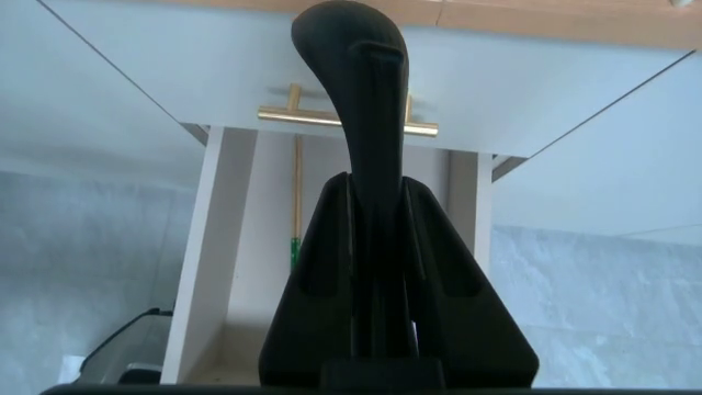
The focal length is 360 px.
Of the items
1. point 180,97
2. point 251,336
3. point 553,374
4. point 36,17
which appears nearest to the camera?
point 36,17

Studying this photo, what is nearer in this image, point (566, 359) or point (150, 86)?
point (150, 86)

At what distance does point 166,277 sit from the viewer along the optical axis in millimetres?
984

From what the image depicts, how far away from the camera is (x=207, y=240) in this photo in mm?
450

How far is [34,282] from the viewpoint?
989 mm

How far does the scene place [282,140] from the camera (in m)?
0.615

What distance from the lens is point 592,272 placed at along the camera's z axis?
933mm

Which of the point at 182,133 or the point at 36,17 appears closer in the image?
the point at 36,17

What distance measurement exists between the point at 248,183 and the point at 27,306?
2.886 feet

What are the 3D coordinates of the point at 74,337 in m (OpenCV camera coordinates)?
(-0.749, 0.385, 0.967)

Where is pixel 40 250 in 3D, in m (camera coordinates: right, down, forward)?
(-0.872, 0.155, 1.003)

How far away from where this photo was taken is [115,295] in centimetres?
97.9

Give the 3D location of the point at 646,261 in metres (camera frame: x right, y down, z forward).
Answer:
(0.772, 0.171, 0.924)

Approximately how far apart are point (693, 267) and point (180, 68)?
4.064ft

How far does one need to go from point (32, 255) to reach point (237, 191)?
2.869ft

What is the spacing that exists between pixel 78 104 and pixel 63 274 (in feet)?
2.731

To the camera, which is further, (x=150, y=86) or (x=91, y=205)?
(x=91, y=205)

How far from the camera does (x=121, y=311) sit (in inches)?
38.27

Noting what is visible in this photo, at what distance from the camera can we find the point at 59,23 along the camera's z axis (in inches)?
10.09

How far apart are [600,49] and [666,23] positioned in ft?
0.116

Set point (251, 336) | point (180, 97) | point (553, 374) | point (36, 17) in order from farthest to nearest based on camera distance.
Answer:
point (553, 374)
point (251, 336)
point (180, 97)
point (36, 17)

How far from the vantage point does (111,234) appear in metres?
1.007
